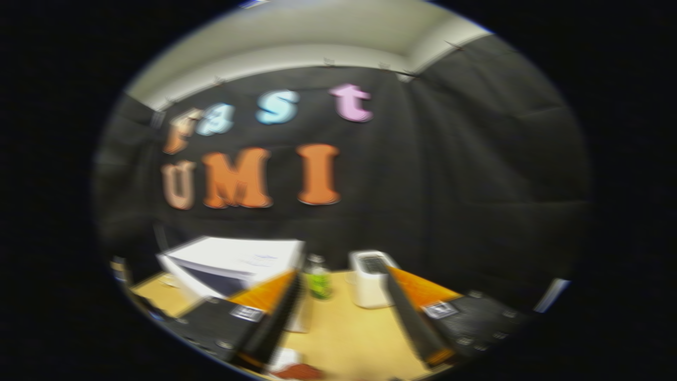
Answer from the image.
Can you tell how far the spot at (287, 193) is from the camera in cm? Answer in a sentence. The spot at (287, 193) has a depth from the camera of 73.7 cm.
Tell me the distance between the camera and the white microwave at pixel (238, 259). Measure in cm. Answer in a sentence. The camera sees the white microwave at pixel (238, 259) at a depth of 35.2 cm.
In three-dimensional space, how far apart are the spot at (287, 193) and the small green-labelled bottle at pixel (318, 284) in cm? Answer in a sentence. The 3D distance between the spot at (287, 193) and the small green-labelled bottle at pixel (318, 284) comes to 45.6 cm.
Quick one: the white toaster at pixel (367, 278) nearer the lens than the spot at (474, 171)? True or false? True.
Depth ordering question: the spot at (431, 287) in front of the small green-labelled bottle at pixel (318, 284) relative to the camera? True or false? True.
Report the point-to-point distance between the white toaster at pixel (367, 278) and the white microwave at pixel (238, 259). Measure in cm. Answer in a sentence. The vector from the white toaster at pixel (367, 278) to the white microwave at pixel (238, 259) has a length of 35.2 cm.
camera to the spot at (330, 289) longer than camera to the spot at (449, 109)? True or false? False.
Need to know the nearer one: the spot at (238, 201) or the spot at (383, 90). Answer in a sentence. Between the spot at (238, 201) and the spot at (383, 90), the one that comes first in depth is the spot at (238, 201).
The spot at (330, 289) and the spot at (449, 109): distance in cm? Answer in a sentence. As the crow flies, the spot at (330, 289) to the spot at (449, 109) is 108.5 cm.
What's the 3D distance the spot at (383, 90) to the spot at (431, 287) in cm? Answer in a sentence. The actual distance between the spot at (383, 90) and the spot at (431, 287) is close to 108.0 cm.
